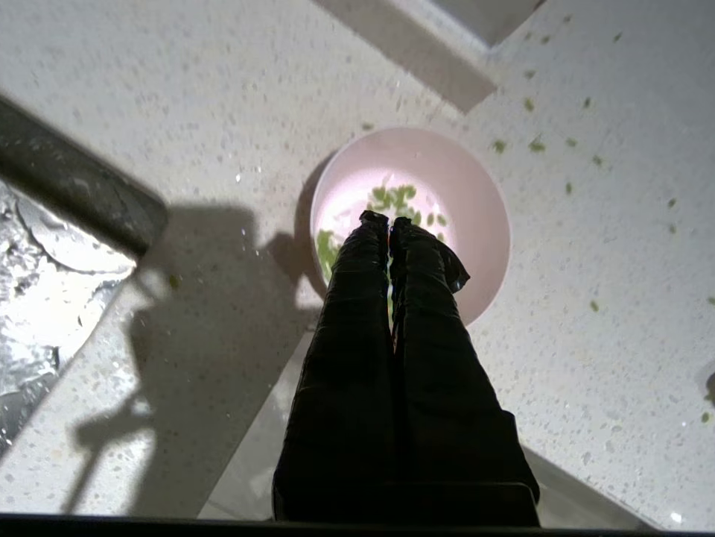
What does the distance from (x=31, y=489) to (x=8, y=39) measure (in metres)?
0.241

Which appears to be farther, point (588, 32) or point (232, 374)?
point (588, 32)

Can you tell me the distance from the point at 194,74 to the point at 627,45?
39.2 centimetres

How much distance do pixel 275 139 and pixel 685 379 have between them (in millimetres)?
388

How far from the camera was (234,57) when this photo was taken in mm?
311

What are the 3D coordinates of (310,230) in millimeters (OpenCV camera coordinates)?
(-30, -23, 303)

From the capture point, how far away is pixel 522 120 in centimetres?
39.5

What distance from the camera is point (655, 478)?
39.0cm

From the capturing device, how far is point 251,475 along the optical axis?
0.279 metres

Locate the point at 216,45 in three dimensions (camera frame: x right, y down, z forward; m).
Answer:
(-0.090, -0.142, 0.307)

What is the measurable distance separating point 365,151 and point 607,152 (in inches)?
9.17

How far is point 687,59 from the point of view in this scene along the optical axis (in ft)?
1.591

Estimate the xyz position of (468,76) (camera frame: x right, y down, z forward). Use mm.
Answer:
(76, -133, 343)

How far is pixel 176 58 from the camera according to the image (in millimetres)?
296

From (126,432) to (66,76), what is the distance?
0.202m

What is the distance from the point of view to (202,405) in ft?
0.890

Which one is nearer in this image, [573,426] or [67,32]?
[67,32]

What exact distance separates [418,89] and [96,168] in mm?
222

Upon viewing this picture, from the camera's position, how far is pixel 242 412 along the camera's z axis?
28.1 cm

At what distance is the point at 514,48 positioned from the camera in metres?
0.405

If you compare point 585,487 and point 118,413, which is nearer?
point 118,413
